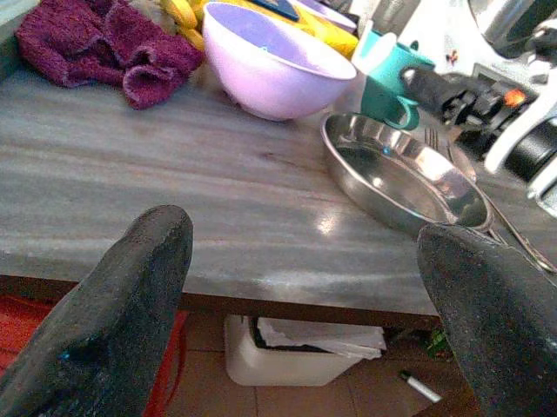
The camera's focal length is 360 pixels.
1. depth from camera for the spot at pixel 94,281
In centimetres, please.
6.4
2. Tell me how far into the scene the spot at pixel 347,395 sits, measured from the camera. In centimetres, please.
93.5
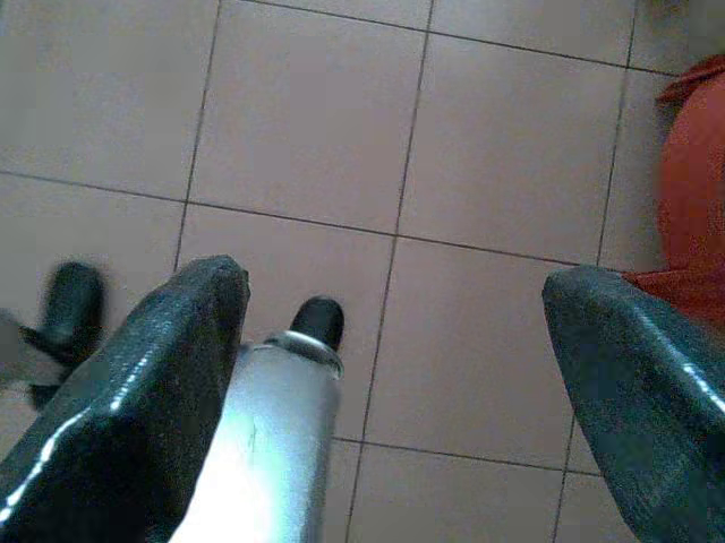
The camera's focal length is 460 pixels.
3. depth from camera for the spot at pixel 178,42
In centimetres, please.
64.6
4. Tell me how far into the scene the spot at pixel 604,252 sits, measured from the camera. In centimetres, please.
65.9
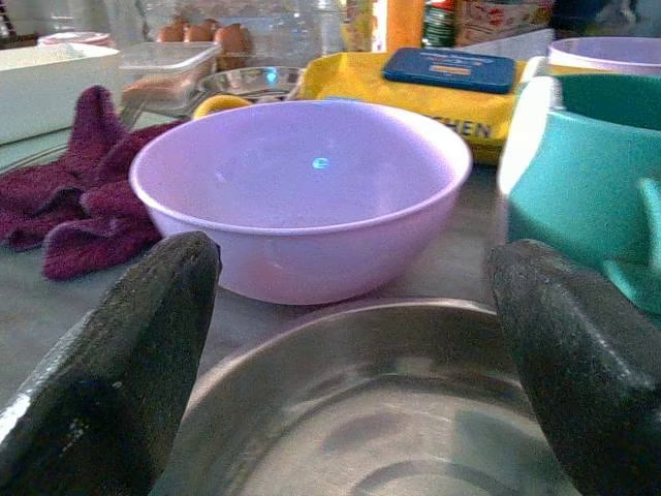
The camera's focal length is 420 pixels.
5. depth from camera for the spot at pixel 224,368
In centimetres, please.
12.6
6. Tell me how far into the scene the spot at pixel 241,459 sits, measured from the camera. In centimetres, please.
12.0
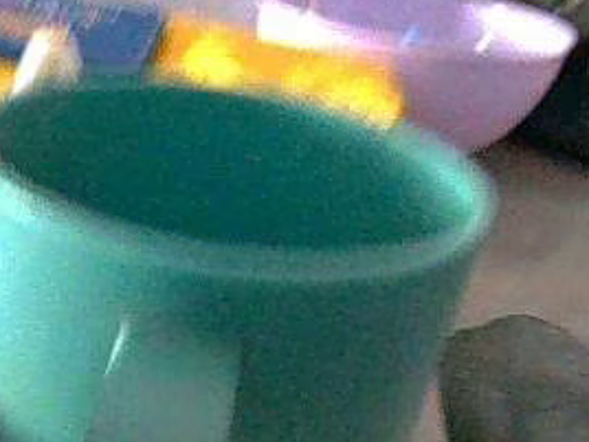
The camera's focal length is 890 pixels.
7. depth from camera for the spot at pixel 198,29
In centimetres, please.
34.7
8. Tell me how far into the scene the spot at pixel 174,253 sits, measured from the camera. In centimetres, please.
10.9
